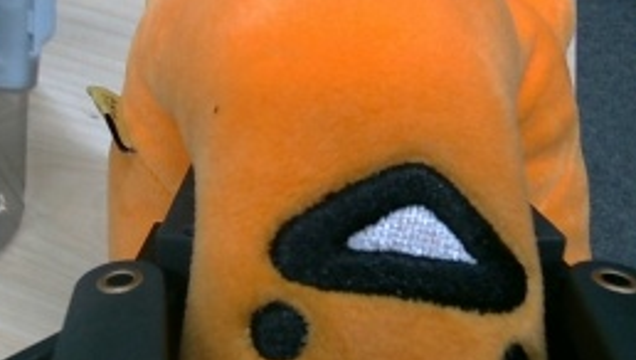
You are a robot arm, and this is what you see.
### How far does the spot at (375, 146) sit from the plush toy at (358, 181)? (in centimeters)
Around 0.5 cm

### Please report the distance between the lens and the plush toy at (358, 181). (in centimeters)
Around 6.7 cm

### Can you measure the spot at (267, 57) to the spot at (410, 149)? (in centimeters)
Around 2.2 cm

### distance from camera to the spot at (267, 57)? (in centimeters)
Around 7.1 cm

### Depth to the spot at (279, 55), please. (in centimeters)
Around 7.1 cm

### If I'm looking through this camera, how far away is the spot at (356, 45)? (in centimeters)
Around 7.0 cm

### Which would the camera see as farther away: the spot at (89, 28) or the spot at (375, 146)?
The spot at (89, 28)

